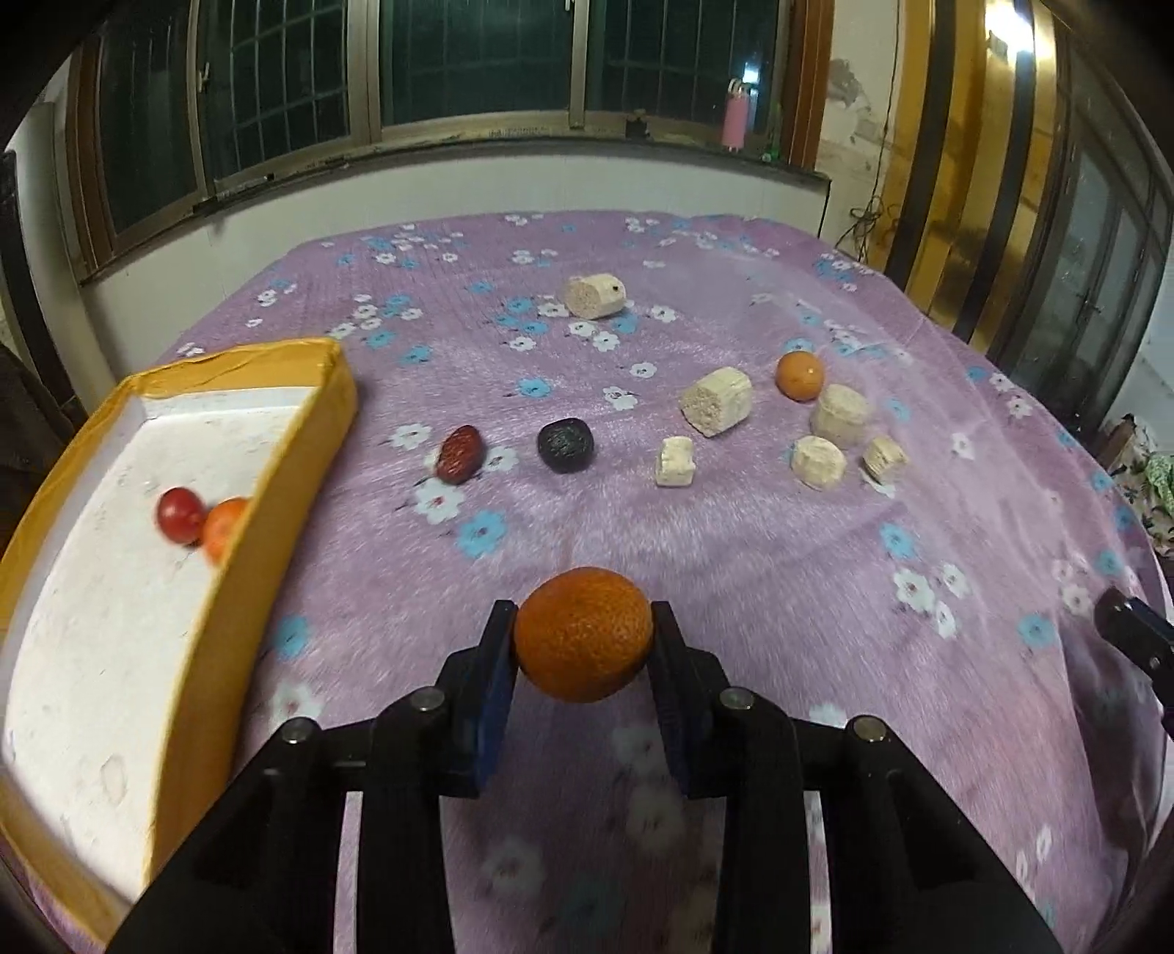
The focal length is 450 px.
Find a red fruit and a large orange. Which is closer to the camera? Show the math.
Red fruit: pixel (462, 452), depth ≈ 19.2 cm
Large orange: pixel (585, 627), depth ≈ 9.6 cm
Compare the depths: 9.6 < 19.2
Closer to the camera: large orange
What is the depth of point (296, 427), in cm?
16.0
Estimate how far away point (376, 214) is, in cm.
98.2
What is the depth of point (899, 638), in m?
0.147
